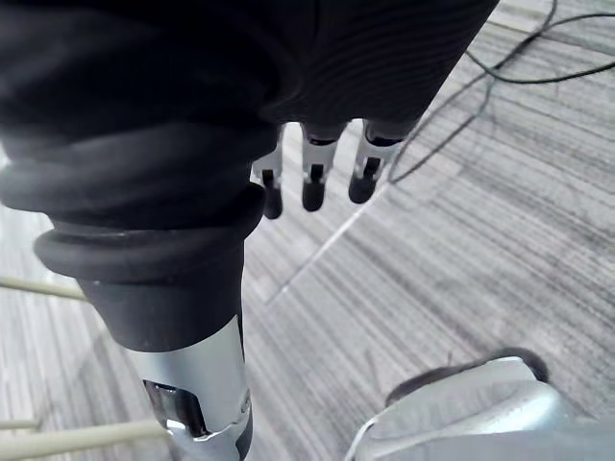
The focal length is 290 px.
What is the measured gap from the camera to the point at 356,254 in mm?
500

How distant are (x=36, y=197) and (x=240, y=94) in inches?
1.42

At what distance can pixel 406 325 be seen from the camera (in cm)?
43.1

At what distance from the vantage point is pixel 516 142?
443 mm

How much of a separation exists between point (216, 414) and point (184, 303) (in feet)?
0.12

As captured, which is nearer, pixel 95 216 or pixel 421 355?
pixel 95 216

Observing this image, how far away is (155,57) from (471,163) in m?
0.53

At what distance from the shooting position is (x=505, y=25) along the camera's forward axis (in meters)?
0.49

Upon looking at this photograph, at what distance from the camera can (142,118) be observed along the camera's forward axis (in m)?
0.04

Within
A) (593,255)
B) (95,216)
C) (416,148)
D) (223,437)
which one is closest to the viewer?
(95,216)

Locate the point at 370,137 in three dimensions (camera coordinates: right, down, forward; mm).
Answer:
(32, -47, 130)

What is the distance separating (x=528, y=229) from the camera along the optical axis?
404 mm

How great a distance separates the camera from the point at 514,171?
1.419ft

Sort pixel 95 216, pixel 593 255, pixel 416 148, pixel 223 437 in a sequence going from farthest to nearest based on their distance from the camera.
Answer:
1. pixel 416 148
2. pixel 593 255
3. pixel 223 437
4. pixel 95 216

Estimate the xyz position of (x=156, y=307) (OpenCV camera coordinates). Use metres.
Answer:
(-0.029, 0.013, 0.059)

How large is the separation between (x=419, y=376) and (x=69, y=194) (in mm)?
453

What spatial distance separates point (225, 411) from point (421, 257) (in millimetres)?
431

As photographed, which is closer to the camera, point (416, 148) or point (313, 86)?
point (313, 86)

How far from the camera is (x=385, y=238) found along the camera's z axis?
0.49 meters

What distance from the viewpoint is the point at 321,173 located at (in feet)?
0.57

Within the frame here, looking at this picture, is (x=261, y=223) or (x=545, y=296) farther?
(x=261, y=223)

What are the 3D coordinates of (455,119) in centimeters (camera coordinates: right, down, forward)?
(26.7, -21.2, 49.7)

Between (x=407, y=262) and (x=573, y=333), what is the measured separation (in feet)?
0.69
